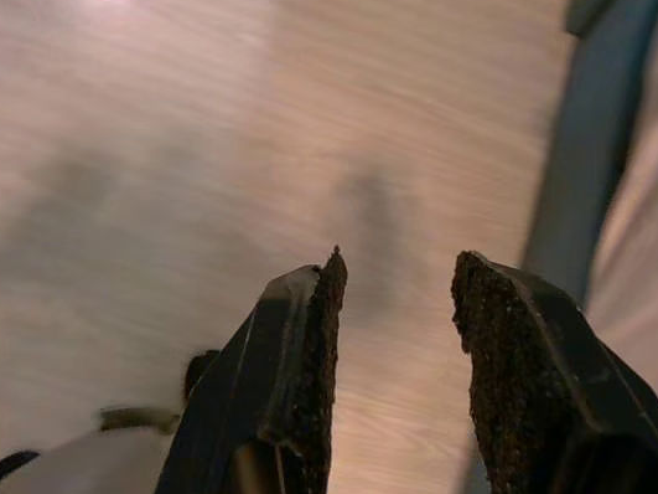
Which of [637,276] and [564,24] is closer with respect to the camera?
[637,276]

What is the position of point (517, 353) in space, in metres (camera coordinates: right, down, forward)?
(0.028, 0.016, 0.074)

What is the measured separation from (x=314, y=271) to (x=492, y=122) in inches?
29.78

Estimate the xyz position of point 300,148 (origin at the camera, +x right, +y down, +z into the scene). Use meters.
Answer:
(-0.040, -0.140, 0.714)

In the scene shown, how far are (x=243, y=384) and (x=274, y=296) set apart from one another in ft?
0.06

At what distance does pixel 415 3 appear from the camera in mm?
802

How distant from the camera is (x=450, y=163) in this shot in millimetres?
751

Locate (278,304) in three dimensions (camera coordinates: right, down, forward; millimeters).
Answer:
(-8, 9, 78)

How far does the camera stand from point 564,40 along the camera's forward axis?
2.604 feet

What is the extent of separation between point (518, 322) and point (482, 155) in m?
0.73

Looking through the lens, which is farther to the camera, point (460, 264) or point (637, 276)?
point (637, 276)

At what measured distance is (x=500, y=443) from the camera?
78mm

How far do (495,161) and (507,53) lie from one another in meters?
0.19

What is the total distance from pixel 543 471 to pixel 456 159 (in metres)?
0.73

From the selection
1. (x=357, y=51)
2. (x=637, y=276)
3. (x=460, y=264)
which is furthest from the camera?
(x=357, y=51)

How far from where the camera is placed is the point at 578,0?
31.52 inches

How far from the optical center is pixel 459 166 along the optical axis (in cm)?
75.2

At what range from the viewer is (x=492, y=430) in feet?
0.27

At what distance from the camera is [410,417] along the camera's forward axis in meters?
0.65

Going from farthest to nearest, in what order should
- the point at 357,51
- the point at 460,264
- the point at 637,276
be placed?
the point at 357,51
the point at 637,276
the point at 460,264

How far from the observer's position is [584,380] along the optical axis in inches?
2.44
